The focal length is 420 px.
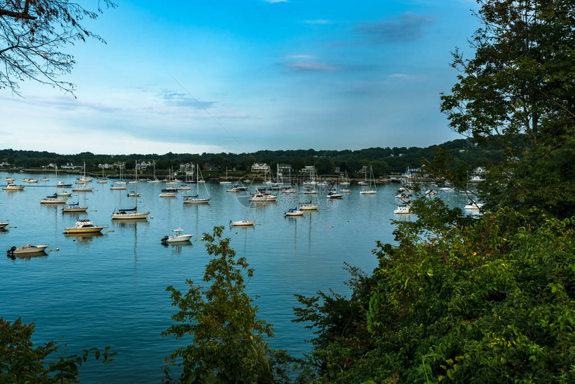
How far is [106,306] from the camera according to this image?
111 feet

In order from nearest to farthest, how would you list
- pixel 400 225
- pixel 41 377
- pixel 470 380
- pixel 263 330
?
pixel 470 380 → pixel 41 377 → pixel 263 330 → pixel 400 225

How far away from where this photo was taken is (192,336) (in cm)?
2758

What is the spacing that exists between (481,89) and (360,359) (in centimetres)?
1651

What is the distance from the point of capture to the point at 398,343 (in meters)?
8.77

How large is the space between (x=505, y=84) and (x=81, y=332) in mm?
29537

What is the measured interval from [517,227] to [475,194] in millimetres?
7639

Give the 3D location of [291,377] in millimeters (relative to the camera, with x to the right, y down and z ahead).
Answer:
(178, 8991, 20375)

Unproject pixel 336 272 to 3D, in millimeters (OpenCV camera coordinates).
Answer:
(5281, 8658, 45188)

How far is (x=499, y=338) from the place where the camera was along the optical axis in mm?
5992

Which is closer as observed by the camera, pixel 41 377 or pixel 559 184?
pixel 41 377

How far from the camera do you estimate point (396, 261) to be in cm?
1153

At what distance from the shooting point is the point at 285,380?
51.9ft

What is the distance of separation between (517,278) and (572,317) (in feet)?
8.23

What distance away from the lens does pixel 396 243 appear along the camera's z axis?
60062mm

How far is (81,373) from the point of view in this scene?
22953 mm

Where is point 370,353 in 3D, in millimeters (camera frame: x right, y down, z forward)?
(1778, 3477, 9055)

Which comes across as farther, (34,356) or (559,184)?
(559,184)

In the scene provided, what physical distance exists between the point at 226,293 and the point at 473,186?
1624cm

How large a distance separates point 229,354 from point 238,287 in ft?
7.27

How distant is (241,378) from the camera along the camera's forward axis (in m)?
10.5

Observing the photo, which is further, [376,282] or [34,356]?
[376,282]

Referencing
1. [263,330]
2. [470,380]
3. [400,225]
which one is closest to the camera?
[470,380]
